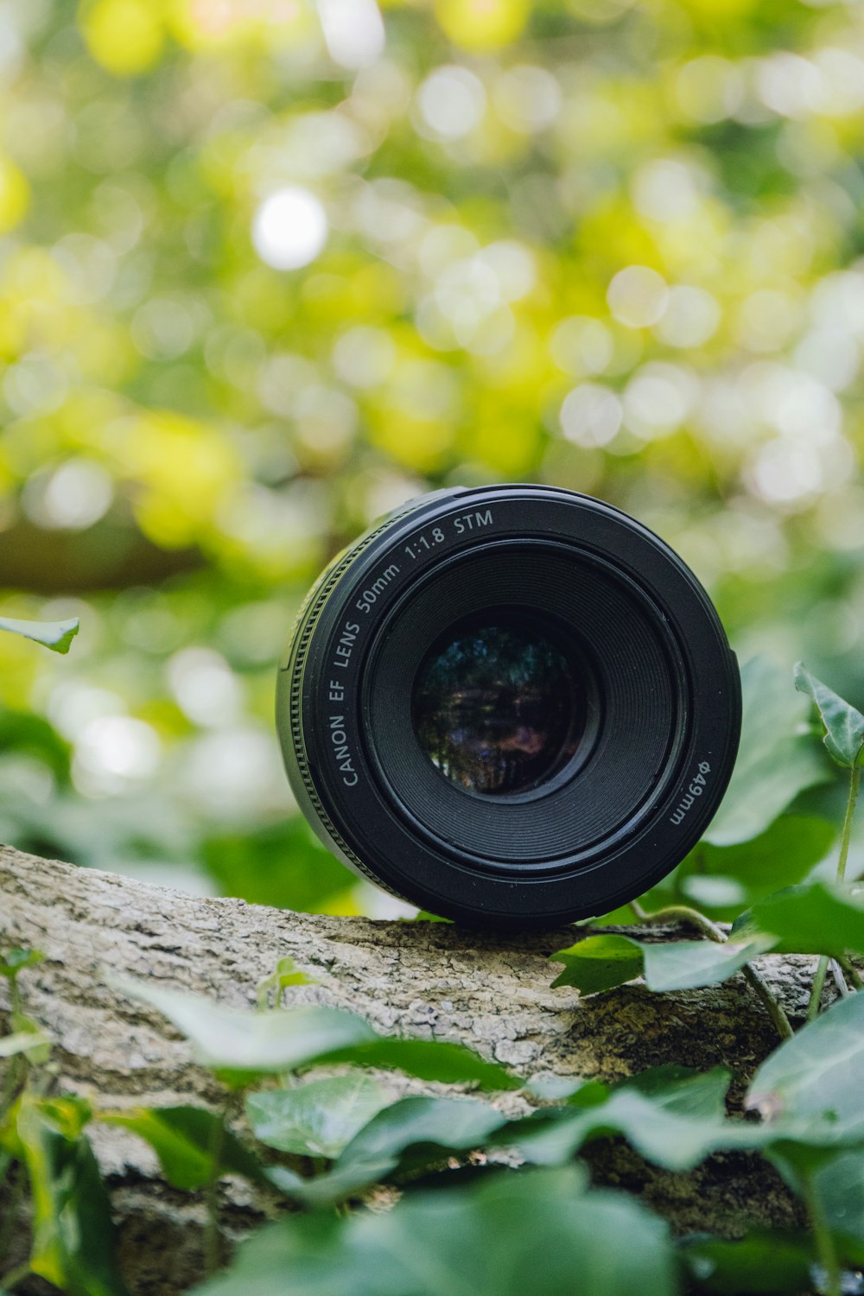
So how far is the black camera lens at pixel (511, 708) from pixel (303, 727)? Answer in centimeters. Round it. Approximately 4 centimeters
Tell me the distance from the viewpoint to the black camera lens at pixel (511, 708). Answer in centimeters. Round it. Approximately 27 centimeters
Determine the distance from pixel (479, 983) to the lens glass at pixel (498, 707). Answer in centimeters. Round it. Approximately 5 centimeters
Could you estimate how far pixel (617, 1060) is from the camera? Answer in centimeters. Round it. Approximately 23 centimeters
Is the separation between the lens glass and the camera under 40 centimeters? Yes
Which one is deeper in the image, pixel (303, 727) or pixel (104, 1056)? Pixel (303, 727)
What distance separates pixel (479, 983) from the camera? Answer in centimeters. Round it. Approximately 25 centimeters
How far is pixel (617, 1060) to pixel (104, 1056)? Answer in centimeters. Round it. Approximately 7 centimeters
